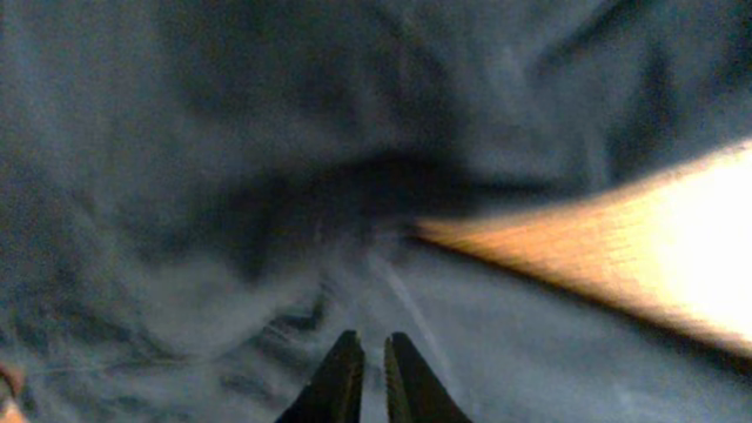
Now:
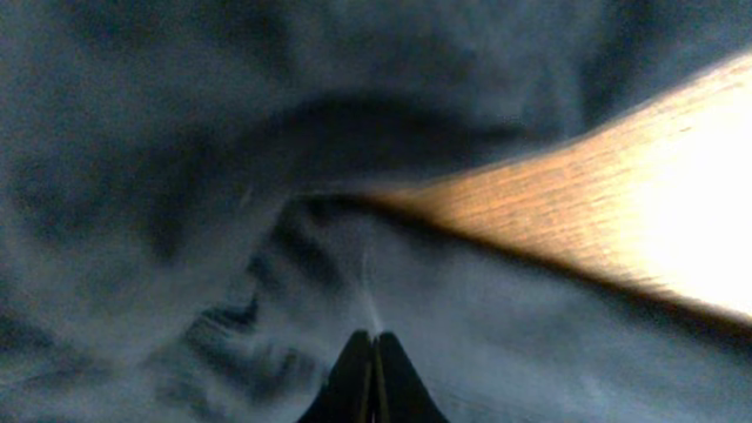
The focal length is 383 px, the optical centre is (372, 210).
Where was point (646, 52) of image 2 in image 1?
[668, 137]
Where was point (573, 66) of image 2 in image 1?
[606, 143]
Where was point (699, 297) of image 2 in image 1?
[708, 327]
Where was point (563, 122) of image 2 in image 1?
[591, 182]
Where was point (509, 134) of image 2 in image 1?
[549, 191]
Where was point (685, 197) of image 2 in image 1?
[698, 248]
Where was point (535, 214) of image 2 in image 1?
[568, 252]
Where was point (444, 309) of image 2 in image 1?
[486, 324]
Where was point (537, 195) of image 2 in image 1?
[570, 238]
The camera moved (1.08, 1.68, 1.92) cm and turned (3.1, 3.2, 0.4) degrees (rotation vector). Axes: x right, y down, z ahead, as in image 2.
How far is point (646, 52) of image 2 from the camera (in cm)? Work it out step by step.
In image 1: (668, 137)
Lens distortion: small
With the camera's turn undone = (668, 137) rotated by (-3.1, -3.2, -0.4) degrees = (632, 159)
Parallax in y = 159 - 52 = 107 px
Pixels from centre = 159 - 210 = -51 px
Depth = (focal length * move down - pixels from centre * move ahead) / parallax = (383 * 1.68 - (-51) * 1.92) / 107 = (643.44 - (-97.92)) / 107 = 741.36 / 107 = 6.9 cm
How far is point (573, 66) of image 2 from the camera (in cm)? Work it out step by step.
In image 1: (606, 143)
Lens distortion: small
With the camera's turn undone = (606, 143) rotated by (-3.1, -3.2, -0.4) degrees = (576, 164)
Parallax in y = 164 - 66 = 98 px
Pixels from centre = 164 - 210 = -46 px
Depth = (focal length * move down - pixels from centre * move ahead) / parallax = (383 * 1.68 - (-46) * 1.92) / 98 = (643.44 - (-88.32)) / 98 = 731.76 / 98 = 7.5 cm
